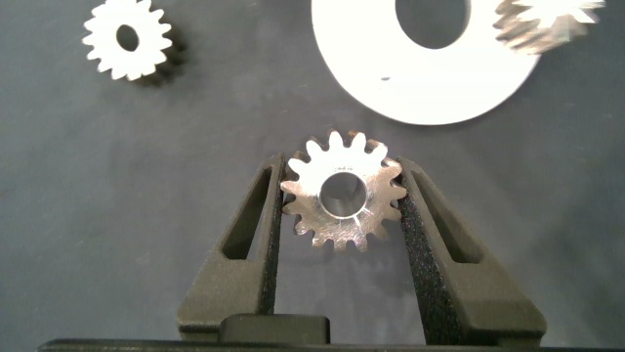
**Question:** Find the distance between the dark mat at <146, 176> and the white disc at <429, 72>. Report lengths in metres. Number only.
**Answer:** 0.18

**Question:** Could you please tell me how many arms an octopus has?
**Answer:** An octopus has eight arms.

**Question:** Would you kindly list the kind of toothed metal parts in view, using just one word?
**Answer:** Gears

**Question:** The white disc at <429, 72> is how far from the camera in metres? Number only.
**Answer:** 0.18

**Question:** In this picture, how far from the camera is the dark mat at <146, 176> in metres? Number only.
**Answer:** 0.19

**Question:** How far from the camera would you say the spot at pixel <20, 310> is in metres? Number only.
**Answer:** 0.19

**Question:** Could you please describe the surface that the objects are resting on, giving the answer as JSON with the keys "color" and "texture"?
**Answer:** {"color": "dark gray", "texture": "mostly smooth and matte"}

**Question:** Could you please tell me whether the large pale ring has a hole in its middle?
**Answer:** Yes, it does.

